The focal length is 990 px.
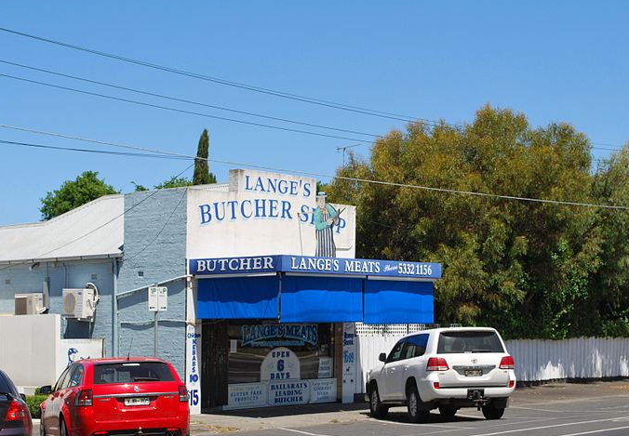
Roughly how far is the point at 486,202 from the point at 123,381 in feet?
58.8

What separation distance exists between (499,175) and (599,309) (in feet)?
34.0

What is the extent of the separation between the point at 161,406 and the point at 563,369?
925 inches

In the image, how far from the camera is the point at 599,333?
1483 inches

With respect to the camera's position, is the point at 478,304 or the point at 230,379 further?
the point at 478,304

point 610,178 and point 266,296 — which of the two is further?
point 610,178

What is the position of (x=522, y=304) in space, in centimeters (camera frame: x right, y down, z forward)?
(710, 295, 3375)

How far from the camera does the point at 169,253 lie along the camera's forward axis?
23.8m

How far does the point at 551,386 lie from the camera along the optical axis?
34394 mm

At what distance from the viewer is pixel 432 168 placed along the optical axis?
31.2m

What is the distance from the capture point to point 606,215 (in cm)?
3570

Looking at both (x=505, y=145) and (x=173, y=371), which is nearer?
(x=173, y=371)

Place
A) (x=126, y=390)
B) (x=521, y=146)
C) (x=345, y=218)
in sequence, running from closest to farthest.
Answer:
1. (x=126, y=390)
2. (x=345, y=218)
3. (x=521, y=146)

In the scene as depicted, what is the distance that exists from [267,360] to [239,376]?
3.12 feet

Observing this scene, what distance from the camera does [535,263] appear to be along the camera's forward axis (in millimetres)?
32746

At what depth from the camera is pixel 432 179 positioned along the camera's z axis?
31.2 m

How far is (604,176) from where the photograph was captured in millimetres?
36327

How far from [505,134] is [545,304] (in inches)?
247

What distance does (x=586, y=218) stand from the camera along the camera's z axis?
3218cm

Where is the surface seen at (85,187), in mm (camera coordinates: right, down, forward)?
(-15717, -2104, 67889)

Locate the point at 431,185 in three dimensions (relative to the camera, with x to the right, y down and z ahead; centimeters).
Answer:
(369, -103, 3128)

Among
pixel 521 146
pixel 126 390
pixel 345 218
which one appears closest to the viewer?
pixel 126 390

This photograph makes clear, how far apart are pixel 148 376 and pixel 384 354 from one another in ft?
27.3
